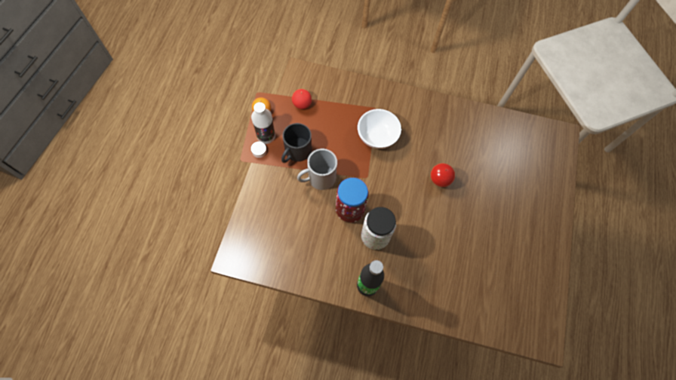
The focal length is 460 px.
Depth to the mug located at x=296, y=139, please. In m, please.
1.45 m.
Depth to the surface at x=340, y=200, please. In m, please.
1.24 m.
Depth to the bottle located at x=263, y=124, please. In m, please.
1.34 m.
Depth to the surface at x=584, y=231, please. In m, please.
2.03 m.
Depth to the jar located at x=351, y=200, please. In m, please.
1.23 m.
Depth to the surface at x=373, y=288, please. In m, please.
1.16 m.
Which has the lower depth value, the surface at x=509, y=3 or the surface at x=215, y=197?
The surface at x=215, y=197.
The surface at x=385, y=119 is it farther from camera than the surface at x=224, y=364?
No.
